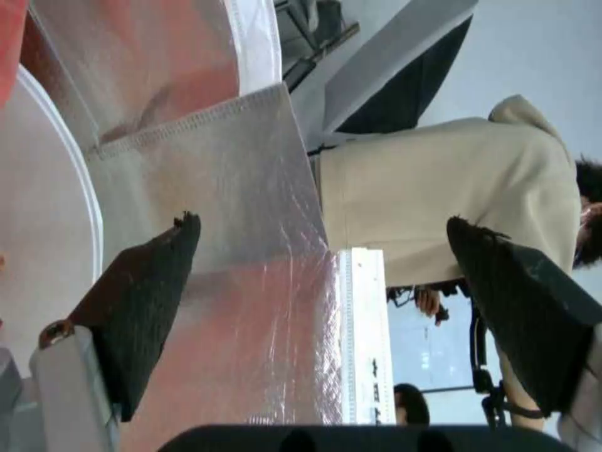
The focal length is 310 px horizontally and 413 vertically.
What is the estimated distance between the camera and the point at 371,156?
0.789m

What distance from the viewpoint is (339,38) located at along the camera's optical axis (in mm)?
2408

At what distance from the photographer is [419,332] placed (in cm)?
241.9

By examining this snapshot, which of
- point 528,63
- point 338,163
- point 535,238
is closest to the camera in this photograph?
point 535,238

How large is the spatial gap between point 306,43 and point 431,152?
175.3cm

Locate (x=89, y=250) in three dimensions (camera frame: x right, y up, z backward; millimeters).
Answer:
(-181, -15, -258)

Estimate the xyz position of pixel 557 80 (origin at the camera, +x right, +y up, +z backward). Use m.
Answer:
(1.807, 0.783, -2.138)

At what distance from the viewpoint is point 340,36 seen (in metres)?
2.398

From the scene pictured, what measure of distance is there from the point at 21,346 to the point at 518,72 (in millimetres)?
2844

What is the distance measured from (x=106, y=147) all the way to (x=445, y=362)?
8.769 feet

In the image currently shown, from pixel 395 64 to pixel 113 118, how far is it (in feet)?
3.946

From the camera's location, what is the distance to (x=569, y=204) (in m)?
0.650

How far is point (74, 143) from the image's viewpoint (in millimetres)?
245

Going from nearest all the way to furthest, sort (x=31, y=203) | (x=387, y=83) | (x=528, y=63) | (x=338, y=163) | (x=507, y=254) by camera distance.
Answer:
(x=507, y=254) → (x=31, y=203) → (x=338, y=163) → (x=387, y=83) → (x=528, y=63)

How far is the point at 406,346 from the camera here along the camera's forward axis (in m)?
2.464

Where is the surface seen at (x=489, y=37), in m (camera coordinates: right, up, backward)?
(1.361, 1.033, -2.194)

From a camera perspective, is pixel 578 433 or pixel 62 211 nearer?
pixel 578 433

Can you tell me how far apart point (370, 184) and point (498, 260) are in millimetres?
695

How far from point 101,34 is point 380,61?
4.293ft

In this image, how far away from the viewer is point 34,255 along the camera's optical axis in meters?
0.255

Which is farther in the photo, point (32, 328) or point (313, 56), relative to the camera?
point (313, 56)

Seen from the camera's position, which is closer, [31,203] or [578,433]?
[578,433]

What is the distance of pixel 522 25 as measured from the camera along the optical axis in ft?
7.115
